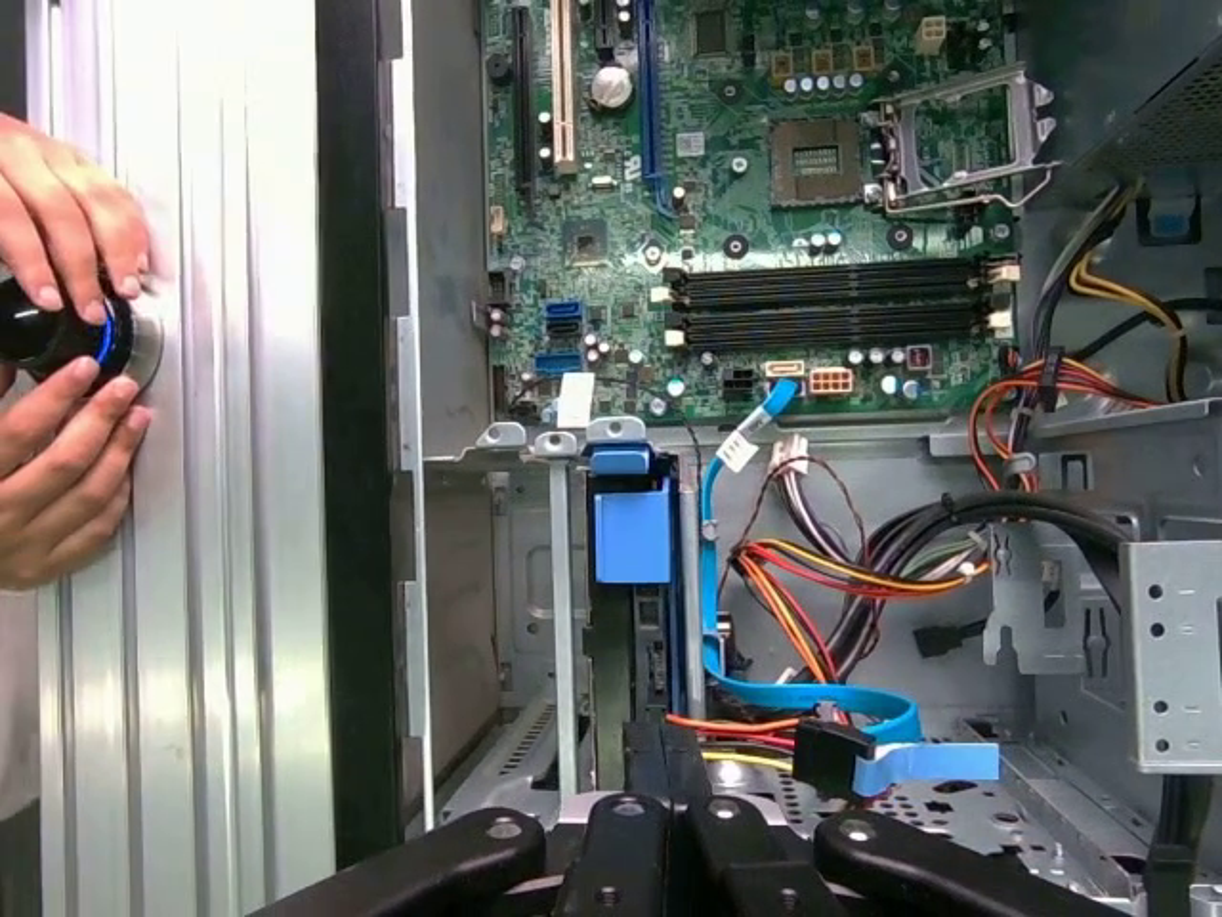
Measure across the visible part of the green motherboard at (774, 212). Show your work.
Real span: about 24.4 cm
Edges: (489, 212), (1009, 212)
Apparent span = 1009 - 489 = 520 px
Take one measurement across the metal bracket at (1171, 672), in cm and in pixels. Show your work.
Real span: about 6.0 cm
Edges: (1171, 543), (1171, 772)
Apparent span = 772 - 543 = 229 px
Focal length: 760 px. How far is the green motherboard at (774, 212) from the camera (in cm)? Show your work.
Depth = focal length * real span / apparent span = 760 * 24.4 / 520 = 35.7 cm
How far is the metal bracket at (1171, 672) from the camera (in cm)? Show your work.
Depth = focal length * real span / apparent span = 760 * 6.0 / 229 = 19.9 cm
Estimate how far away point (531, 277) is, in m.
0.371
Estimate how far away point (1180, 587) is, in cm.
19.7
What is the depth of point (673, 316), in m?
0.339
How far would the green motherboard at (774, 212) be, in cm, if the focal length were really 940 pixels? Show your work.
Depth = focal length * real span / apparent span = 940 * 24.4 / 520 = 44.1 cm
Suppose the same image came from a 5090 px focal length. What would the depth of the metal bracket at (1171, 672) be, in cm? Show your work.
Depth = focal length * real span / apparent span = 5090 * 6.0 / 229 = 133.4 cm
